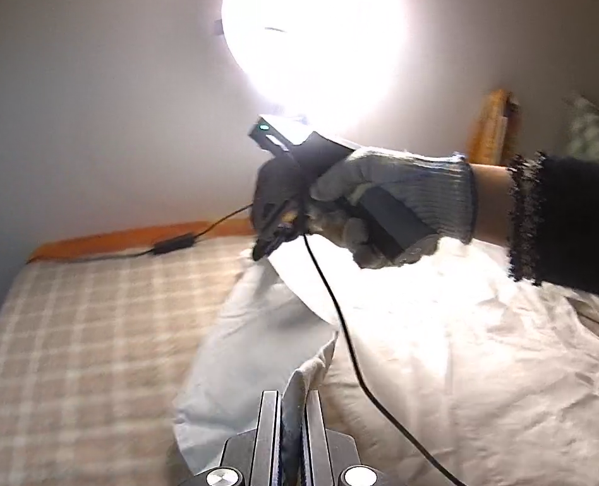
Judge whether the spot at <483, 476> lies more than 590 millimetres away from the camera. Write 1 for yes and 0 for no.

0

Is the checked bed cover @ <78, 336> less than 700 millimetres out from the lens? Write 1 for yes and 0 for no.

1

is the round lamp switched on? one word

Yes

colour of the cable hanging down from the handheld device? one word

Black

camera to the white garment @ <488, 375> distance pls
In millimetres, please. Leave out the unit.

351

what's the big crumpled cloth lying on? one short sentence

It is lying on the checked bed cover.

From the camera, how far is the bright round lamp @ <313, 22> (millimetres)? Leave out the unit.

509

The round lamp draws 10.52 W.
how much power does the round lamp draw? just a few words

10.52 W

